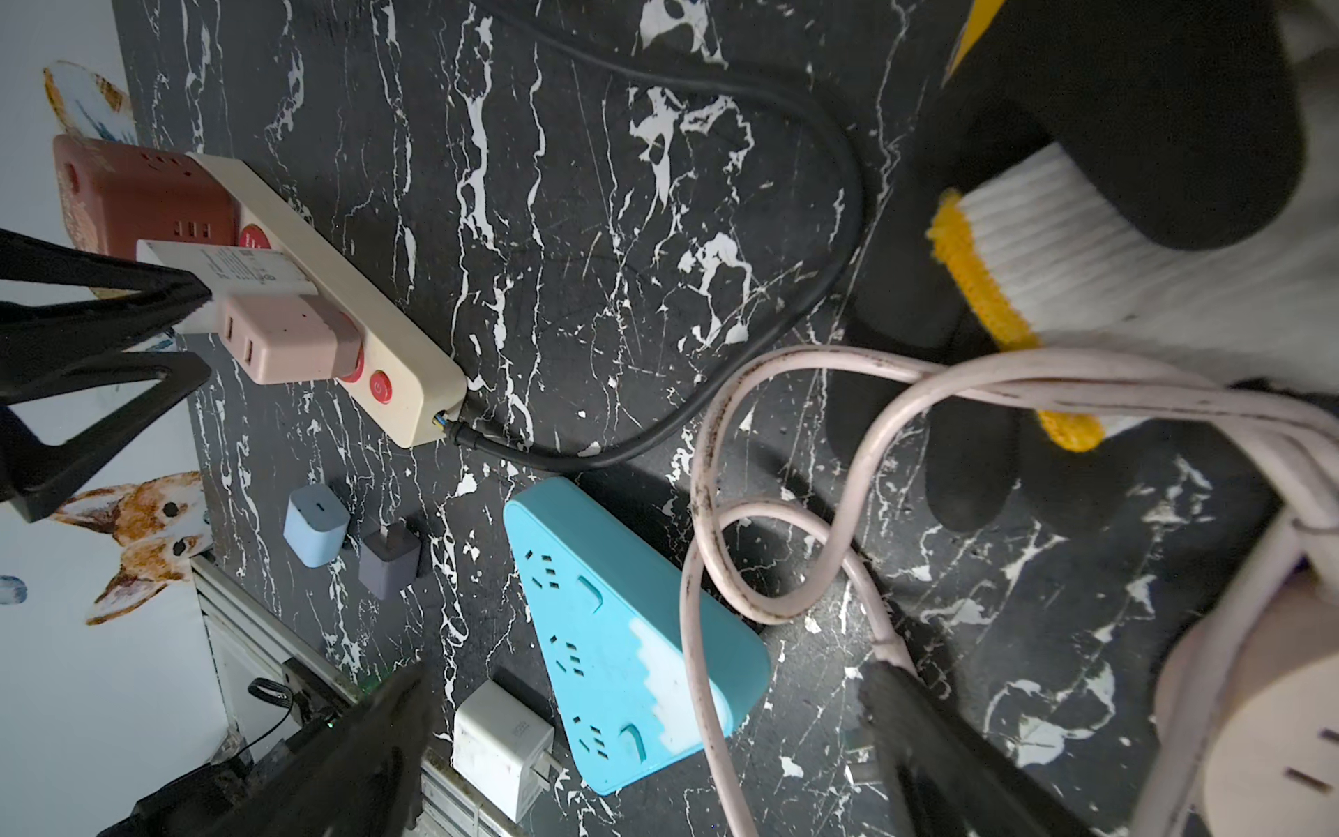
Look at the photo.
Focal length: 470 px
### Suppose the pale pink cube socket gets bumped rightward in the photo. Does that move it toward the centre?
[A] yes [B] no
[A] yes

### After a left-right flip of the picture, where would the pale pink cube socket sit relative to the plug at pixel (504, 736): right or left?
[A] right [B] left
[A] right

